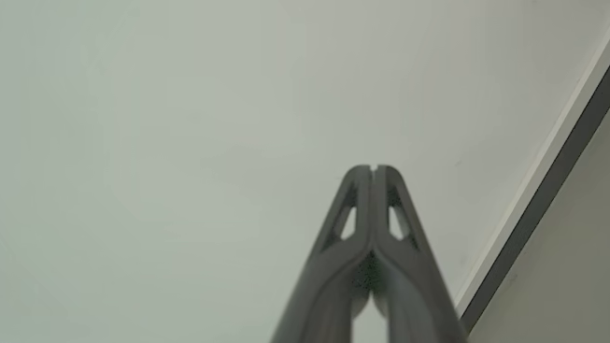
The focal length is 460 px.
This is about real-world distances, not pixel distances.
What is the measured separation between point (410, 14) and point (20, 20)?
1.679 feet

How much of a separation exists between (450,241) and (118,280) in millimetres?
605

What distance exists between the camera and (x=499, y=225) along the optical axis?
782mm

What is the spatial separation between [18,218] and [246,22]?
0.513 meters

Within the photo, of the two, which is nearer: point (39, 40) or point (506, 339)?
point (39, 40)

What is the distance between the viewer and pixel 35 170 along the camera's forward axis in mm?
763

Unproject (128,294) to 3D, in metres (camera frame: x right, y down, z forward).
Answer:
(-0.321, 0.226, 0.901)

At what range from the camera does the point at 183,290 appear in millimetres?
892

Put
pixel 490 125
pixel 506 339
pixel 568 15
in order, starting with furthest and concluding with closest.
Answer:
pixel 506 339, pixel 490 125, pixel 568 15

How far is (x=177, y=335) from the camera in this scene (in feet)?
3.155

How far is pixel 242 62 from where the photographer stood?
64.6 centimetres

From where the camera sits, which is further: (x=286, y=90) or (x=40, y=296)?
(x=40, y=296)

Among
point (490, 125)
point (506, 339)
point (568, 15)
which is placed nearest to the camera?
point (568, 15)

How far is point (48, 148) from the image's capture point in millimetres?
740

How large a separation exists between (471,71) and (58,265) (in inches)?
30.47

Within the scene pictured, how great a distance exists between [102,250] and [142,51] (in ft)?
1.247

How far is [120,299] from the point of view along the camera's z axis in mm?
910

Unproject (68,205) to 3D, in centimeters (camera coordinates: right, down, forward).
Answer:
(-37.7, 5.3, 79.7)

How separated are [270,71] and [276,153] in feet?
0.442

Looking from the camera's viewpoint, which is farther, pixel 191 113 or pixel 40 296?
pixel 40 296

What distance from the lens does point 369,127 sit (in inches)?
27.16

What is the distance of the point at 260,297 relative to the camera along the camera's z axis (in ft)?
2.936

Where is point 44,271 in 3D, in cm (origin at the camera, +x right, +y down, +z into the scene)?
(-45.5, 17.5, 87.8)
